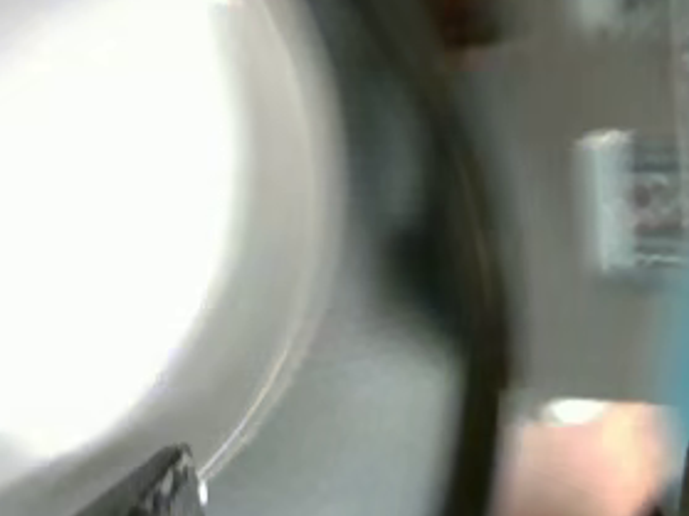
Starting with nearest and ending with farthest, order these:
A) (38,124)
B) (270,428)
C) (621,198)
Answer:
(38,124)
(270,428)
(621,198)

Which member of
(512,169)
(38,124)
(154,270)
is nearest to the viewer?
(38,124)

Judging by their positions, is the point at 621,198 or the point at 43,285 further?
the point at 621,198

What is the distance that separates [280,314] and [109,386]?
0.052 m

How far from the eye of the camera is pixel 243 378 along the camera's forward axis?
247mm

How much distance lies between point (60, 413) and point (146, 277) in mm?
43

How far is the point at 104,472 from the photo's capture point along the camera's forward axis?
0.751 feet

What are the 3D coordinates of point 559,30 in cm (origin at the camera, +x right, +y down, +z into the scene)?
(8.4, -8.9, 30.3)

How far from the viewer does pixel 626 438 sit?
477 millimetres

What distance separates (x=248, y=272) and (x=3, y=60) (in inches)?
3.61

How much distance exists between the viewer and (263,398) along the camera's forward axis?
0.805 feet

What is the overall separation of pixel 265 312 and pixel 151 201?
48 millimetres

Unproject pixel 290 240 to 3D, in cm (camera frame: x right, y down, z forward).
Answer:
(-1.6, -0.6, 25.6)

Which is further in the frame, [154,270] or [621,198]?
[621,198]

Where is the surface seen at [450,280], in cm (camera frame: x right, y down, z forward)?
(4.6, 0.9, 34.1)

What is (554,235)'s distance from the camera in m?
0.325

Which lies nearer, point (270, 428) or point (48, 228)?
point (48, 228)

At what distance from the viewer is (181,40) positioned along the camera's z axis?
24.0 centimetres

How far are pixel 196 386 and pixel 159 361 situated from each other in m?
0.013

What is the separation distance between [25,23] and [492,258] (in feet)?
0.648

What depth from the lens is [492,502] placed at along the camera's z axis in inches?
13.58

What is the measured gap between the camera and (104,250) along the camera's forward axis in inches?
9.12

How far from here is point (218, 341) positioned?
0.253 m
